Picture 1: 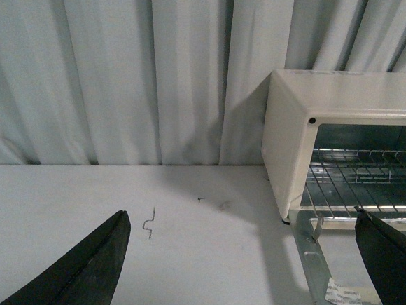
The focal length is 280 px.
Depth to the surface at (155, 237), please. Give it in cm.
42.0
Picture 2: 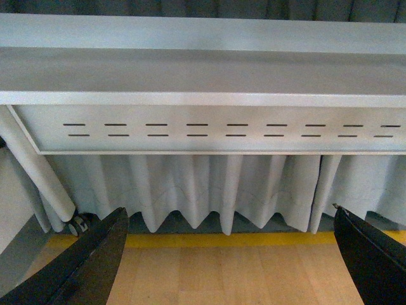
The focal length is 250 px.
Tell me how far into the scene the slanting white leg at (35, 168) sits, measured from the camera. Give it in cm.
54.9
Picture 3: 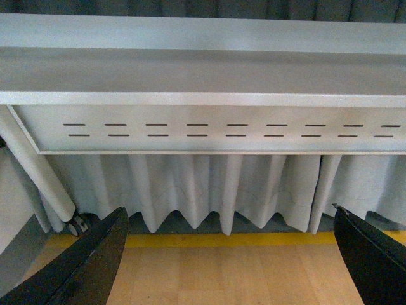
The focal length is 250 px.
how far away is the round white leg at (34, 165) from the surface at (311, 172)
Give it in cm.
66.8
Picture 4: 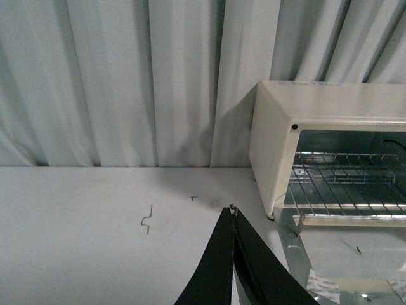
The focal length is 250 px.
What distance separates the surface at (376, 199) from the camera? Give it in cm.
45.4
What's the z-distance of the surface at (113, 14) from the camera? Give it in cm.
40.1
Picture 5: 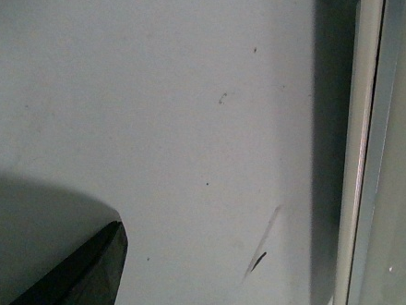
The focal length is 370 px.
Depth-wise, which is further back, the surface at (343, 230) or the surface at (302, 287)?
surface at (302, 287)
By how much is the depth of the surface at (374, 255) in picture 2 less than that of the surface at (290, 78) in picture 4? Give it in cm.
41.6
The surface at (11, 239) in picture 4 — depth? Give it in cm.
39.8
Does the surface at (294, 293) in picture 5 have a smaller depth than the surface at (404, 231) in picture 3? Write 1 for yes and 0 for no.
1
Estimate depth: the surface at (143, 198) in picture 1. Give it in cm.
49.7
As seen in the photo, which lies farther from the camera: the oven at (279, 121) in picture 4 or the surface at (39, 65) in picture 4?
surface at (39, 65) in picture 4
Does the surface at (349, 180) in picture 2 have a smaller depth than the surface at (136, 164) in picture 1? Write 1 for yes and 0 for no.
0
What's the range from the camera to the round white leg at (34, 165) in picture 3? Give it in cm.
54.2
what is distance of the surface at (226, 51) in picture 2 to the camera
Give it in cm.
52.7
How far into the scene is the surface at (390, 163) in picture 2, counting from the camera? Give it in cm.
71.8
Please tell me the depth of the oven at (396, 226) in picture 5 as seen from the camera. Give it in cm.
16.2
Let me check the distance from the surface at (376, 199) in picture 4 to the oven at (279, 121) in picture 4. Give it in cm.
25.9
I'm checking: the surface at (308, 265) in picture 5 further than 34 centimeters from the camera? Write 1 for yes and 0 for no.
0
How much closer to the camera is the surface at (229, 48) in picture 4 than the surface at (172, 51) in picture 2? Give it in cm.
8.1
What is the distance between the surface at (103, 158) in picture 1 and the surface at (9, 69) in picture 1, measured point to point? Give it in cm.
21.3
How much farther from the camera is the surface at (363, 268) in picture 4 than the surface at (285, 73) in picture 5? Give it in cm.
21.9
